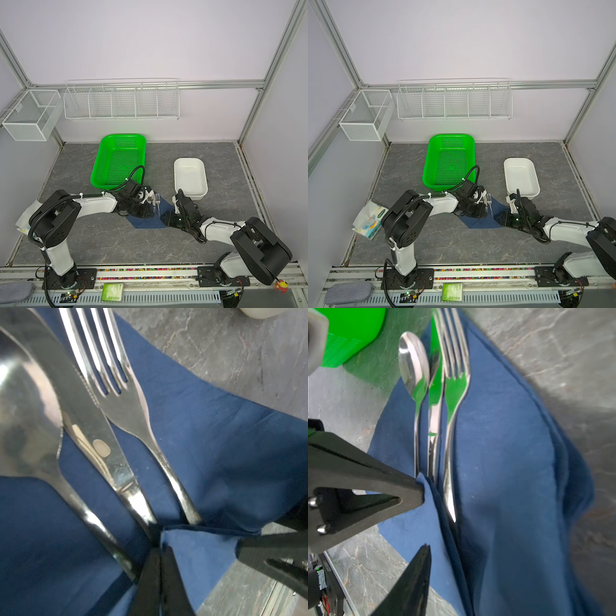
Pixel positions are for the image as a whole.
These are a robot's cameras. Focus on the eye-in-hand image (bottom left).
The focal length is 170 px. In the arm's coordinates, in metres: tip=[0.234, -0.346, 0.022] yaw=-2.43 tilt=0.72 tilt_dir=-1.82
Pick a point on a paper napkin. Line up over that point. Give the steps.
Paper napkin: pixel (214, 435)
Going straight down, the gripper lands at: (149, 554)
Offset right in the image ≈ 0.051 m
Offset up in the image ≈ 0.064 m
Image right, in the arm's axes = (cos(yaw), sin(yaw)) = (cos(-2.43), sin(-2.43)) = (-0.757, -0.653)
Image up, in the arm's axes = (-sin(yaw), cos(yaw)) = (0.653, -0.757)
Move = offset right × image right + offset up × image up = 0.051 × (-0.757, -0.653) + 0.064 × (0.653, -0.757) = (0.003, -0.082) m
New position = tip + move = (0.234, -0.346) + (0.003, -0.082) = (0.237, -0.428) m
Distance to move = √(0.003² + (-0.082)²) = 0.082 m
Already lined up (within 0.02 m)? 0.082 ≥ 0.02, so no
